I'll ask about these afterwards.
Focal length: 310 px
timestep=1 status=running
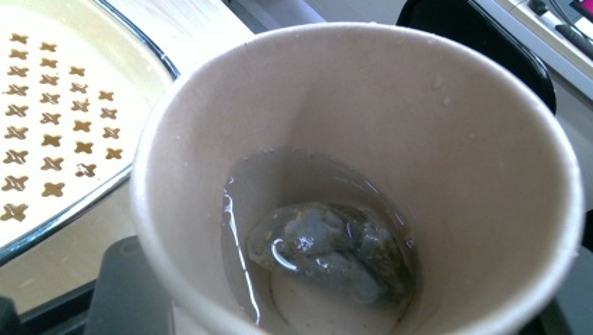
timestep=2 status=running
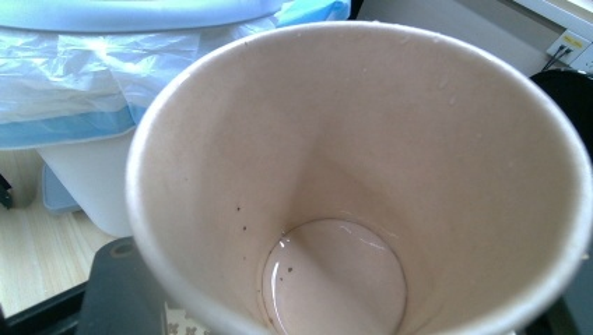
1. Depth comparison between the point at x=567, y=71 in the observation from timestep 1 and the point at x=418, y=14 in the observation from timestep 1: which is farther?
the point at x=567, y=71 in the observation from timestep 1
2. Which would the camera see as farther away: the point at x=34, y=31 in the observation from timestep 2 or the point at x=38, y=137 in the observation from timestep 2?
the point at x=38, y=137 in the observation from timestep 2
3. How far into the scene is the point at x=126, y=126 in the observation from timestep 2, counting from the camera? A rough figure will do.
around 18 cm
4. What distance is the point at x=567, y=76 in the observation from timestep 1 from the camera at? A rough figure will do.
around 103 cm
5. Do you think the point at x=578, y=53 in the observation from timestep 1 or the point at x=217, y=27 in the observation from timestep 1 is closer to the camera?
the point at x=217, y=27 in the observation from timestep 1
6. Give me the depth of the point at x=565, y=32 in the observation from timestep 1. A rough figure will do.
around 107 cm
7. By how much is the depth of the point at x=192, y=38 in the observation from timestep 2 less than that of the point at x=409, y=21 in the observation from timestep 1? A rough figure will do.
67 cm
